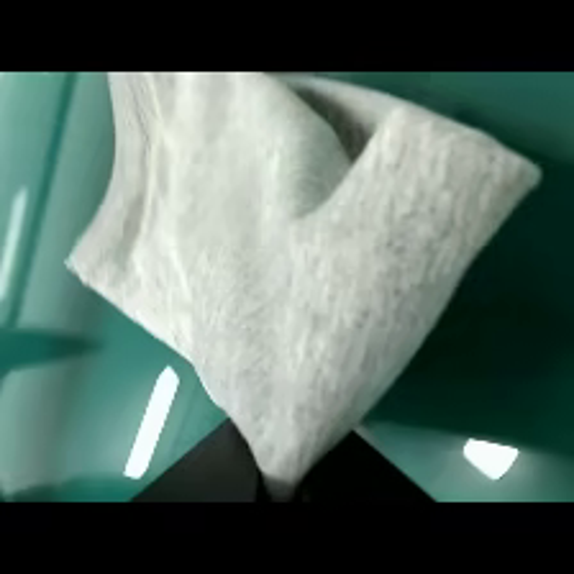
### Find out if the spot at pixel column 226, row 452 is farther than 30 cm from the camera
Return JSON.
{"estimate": false}

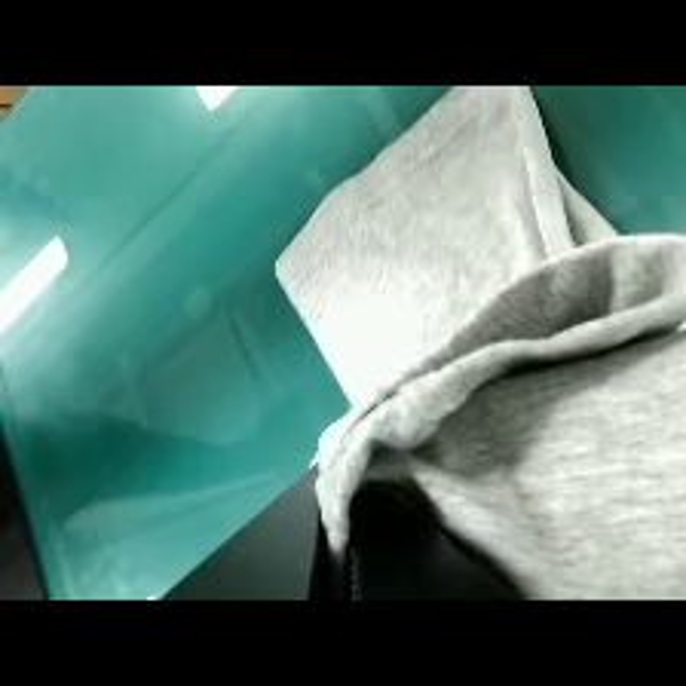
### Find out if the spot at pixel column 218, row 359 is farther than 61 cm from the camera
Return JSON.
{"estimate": false}

